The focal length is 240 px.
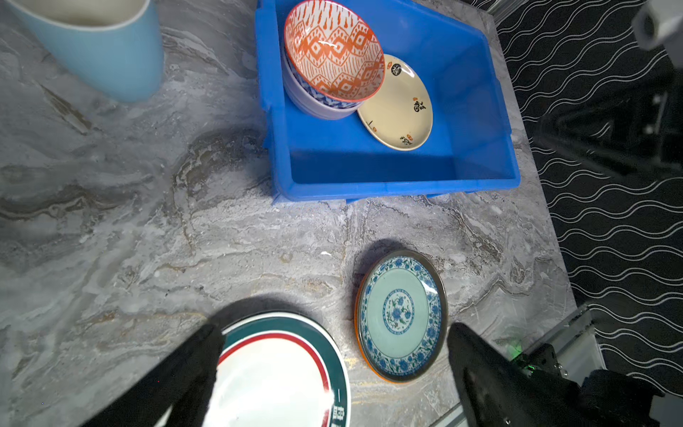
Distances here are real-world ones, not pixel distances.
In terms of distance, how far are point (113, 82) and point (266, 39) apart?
0.135m

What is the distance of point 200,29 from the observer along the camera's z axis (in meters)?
0.288

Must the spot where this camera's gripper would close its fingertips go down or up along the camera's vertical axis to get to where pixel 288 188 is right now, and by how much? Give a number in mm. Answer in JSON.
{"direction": "up", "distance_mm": 59}

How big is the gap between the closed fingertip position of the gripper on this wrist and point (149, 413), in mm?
59

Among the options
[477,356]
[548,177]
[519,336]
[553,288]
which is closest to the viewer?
[477,356]

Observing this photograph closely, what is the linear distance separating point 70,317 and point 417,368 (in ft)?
1.200

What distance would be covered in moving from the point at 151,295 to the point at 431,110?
1.452 feet

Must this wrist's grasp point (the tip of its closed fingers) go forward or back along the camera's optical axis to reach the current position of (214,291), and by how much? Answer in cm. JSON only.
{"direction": "forward", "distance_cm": 15.1}

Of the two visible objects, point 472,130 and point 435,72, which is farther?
point 435,72

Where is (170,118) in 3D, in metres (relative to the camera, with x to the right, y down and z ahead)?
(-0.177, -0.081, 0.256)

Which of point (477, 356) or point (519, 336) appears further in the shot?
point (519, 336)

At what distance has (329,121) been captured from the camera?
0.339 metres

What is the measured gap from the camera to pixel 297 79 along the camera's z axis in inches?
9.68

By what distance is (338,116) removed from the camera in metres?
0.285

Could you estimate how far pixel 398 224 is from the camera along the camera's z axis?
368 mm

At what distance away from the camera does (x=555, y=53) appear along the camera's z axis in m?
0.570

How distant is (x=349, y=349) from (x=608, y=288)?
2.093 ft

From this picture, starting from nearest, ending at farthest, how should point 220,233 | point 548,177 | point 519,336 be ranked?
1. point 220,233
2. point 519,336
3. point 548,177

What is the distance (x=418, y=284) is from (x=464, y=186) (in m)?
0.147

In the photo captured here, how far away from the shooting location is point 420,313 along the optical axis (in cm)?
34.5

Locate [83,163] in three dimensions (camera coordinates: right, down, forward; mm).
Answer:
(-231, -31, 218)

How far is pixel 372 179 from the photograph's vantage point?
353 mm

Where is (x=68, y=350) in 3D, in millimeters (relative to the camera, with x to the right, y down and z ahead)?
(-216, 114, 193)

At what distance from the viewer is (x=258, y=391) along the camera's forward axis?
23.7 cm

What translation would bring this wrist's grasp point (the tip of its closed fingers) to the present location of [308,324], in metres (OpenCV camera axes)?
(-0.029, 0.074, 0.161)

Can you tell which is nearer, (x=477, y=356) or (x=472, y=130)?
(x=477, y=356)

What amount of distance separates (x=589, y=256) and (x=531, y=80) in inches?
16.69
